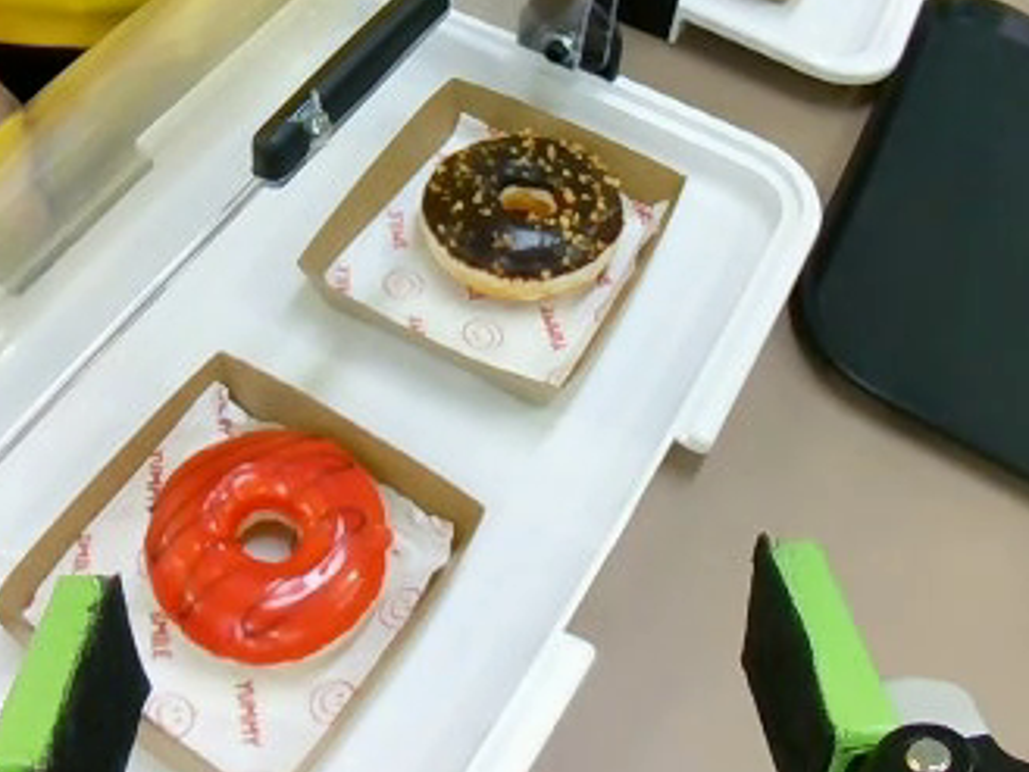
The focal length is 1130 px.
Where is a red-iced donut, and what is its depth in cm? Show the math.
Position in the image: (251, 607)
Endpoints: (150, 577), (383, 519)
Size in pixels = sqrt((383 - 150)^2 + (577 - 519)^2) = 240 px
Real size: about 8.8 cm
Depth = focal length * real size / size in pixels = 1130 * 8.8 / 240 = 41.4 cm
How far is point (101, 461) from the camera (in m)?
0.46
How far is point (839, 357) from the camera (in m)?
0.49
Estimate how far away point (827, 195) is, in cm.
56.1
